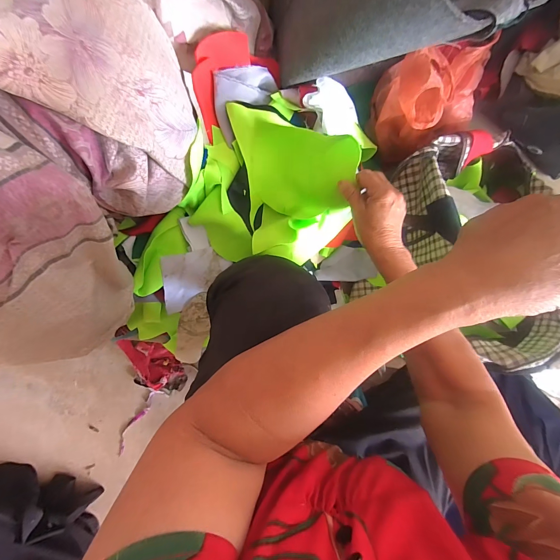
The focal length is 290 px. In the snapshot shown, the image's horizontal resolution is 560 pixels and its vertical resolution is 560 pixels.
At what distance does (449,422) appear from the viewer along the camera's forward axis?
0.313 metres

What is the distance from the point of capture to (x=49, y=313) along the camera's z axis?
13.71 inches

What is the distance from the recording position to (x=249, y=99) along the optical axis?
0.502 metres

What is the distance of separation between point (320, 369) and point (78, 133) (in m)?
0.346

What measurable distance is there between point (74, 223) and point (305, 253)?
32.4 cm

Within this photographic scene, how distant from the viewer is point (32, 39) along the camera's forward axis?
26.7 centimetres

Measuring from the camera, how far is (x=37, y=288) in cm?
33.1

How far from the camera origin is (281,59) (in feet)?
1.658

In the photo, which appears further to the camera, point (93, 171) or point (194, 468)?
point (93, 171)

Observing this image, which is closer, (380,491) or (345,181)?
(380,491)

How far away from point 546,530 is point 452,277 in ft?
0.637

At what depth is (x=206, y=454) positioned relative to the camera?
0.187m

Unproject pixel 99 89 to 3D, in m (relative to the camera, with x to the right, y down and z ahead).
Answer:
(-0.194, -0.205, 0.316)

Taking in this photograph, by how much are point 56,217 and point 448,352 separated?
0.458m

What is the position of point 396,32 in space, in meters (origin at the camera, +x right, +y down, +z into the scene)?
(0.132, -0.281, 0.334)

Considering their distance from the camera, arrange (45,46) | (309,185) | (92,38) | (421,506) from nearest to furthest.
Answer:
(421,506)
(45,46)
(92,38)
(309,185)

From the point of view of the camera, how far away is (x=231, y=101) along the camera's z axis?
0.489m

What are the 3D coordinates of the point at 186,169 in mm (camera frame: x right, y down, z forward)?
(-135, -161, 428)

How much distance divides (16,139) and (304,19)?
1.276ft

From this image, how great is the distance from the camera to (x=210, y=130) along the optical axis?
48.1 centimetres

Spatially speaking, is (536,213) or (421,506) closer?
(536,213)

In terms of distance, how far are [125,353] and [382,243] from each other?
0.682 m

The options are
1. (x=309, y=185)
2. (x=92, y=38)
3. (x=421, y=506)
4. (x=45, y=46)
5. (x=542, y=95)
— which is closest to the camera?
(x=421, y=506)
